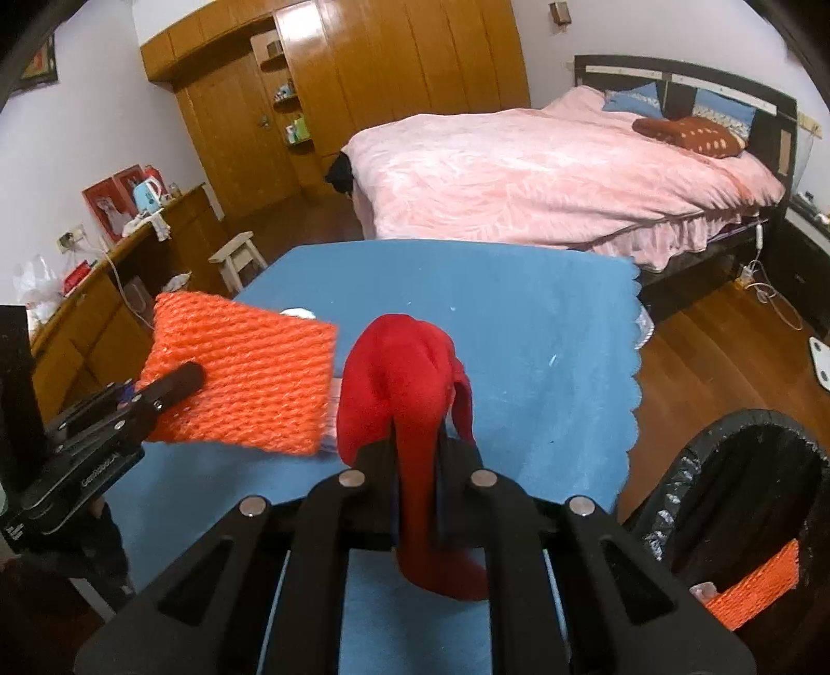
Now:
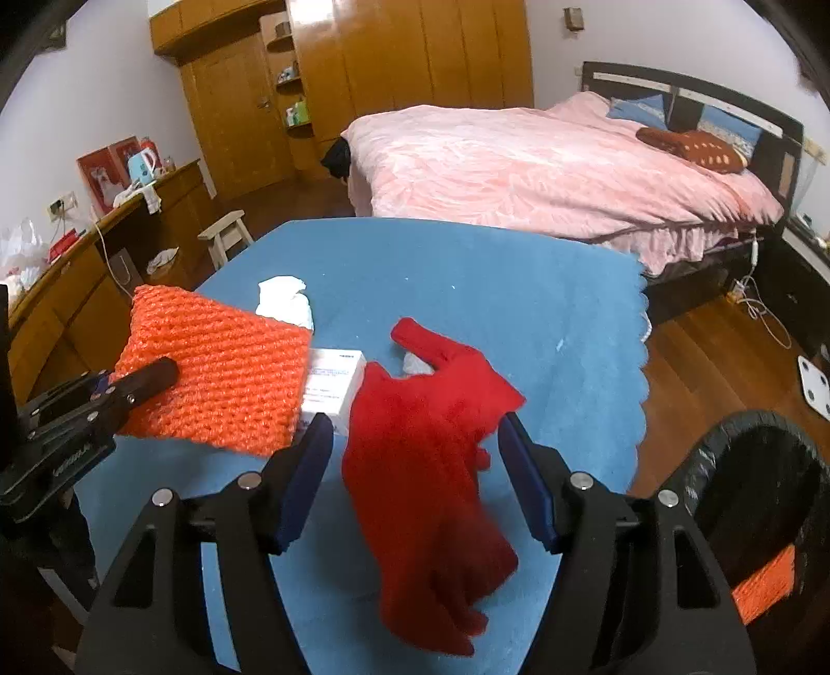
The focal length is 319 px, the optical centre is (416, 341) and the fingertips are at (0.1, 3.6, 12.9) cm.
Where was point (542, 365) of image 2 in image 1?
[535, 380]
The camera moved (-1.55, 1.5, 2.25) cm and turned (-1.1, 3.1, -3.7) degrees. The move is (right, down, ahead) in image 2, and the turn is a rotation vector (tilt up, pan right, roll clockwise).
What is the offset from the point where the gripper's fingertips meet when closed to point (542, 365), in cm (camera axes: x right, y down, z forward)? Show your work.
In image 1: (535, 380)
Lens distortion: small
Without the rotation = (535, 380) rotated by (1.1, -3.1, 3.7) degrees = (513, 380)
Parallax in x = 513 − 542 = -29 px
Pixels from centre = 513 − 416 = 97 px
Depth = (focal length × move right − pixels from centre × move ahead) ÷ parallax = (319 × (-1.55) − 97 × 2.25) ÷ (-29) = (-494.45 − 218.25) ÷ (-29) = -712.7 ÷ (-29) = 24.6 cm
Right of the camera ≈ 10.3 cm
Down from the camera ≈ 2.0 cm
Offset = (right, down, depth) − fingertips = (10.3, 2.0, 24.6) − (0.1, 3.6, 12.9) = (10.2, -1.6, 11.7) cm
Between the fingers? no
